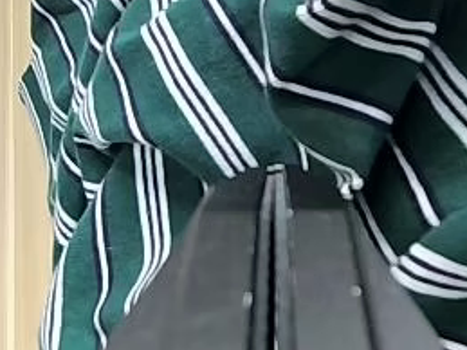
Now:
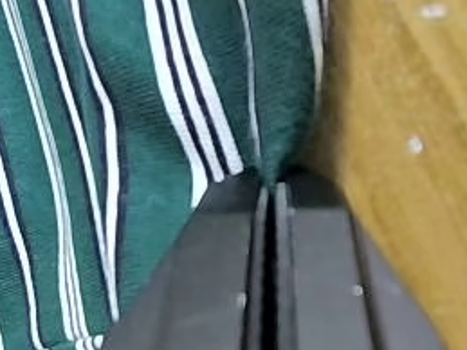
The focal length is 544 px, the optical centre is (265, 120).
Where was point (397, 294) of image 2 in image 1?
on the gripper
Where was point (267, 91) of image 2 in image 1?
moved
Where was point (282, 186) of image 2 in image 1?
on the gripper
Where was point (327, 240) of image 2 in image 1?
on the gripper
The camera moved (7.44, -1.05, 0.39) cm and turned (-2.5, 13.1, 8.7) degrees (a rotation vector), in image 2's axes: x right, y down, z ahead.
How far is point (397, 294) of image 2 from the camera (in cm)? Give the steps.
Match in image 1: it moves with the camera, so can't triangulate
Estimated depth ≈ 6.6 cm
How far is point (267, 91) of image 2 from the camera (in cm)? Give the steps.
Match in image 1: it moved, so can't triangulate
Estimated depth ≈ 8.9 cm
